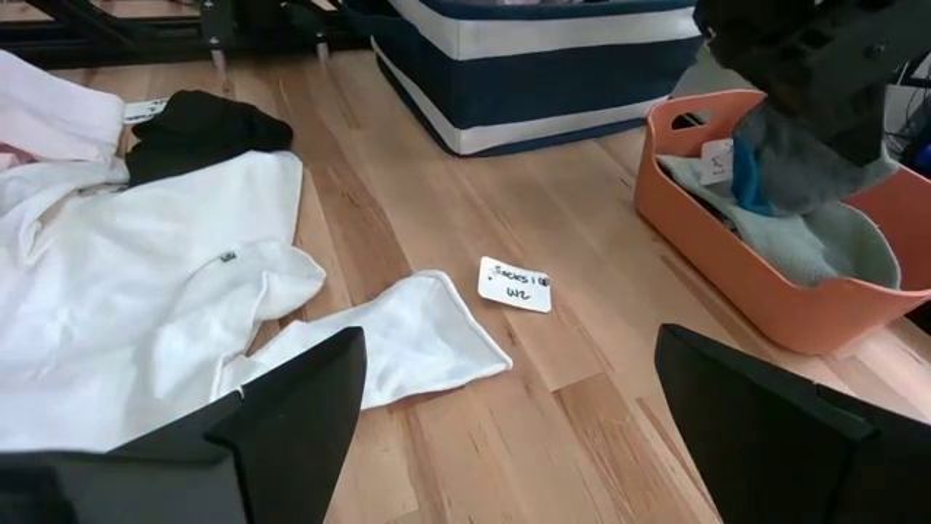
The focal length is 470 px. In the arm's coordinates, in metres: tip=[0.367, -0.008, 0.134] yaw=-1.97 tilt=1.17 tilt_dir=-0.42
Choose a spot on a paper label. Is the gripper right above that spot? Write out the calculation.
Paper label: pixel (517, 284)
Spot straight below the gripper: below the image
Error right in the image ≈ 0.024 m
Error up in the image ≈ 0.154 m
Image right, in the arm's axes = (cos(yaw), sin(yaw)) = (cos(-1.97), sin(-1.97)) = (-0.389, -0.921)
Image up, in the arm's axes = (-sin(yaw), cos(yaw)) = (0.921, -0.389)
Move = error right * image right + error up * image up = 0.024 * (-0.389, -0.921) + 0.154 * (0.921, -0.389) = (0.132, -0.082) m
Goal = tip + move = (0.367, -0.008) + (0.132, -0.082) = (0.499, -0.090) m
Length of the move = sqrt(0.132^2 + (-0.082)^2) = 0.155 m
Lined up (within 0.02 m)? 0.155 >= 0.02, so no
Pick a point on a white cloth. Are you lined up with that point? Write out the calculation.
White cloth: pixel (176, 293)
Spot straight below the gripper: below the image
Error right in the image ≈ -0.182 m
Error up in the image ≈ 0.121 m
Image right, in the arm's axes = (cos(yaw), sin(yaw)) = (cos(-1.97), sin(-1.97)) = (-0.389, -0.921)
Image up, in the arm's axes = (-sin(yaw), cos(yaw)) = (0.921, -0.389)
Move = error right * image right + error up * image up = -0.182 * (-0.389, -0.921) + 0.121 * (0.921, -0.389) = (0.182, 0.121) m
Goal = tip + move = (0.367, -0.008) + (0.182, 0.121) = (0.549, 0.113) m
Length of the move = sqrt(0.182^2 + 0.121^2) = 0.219 m
Lined up (within 0.02 m)? 0.219 >= 0.02, so no
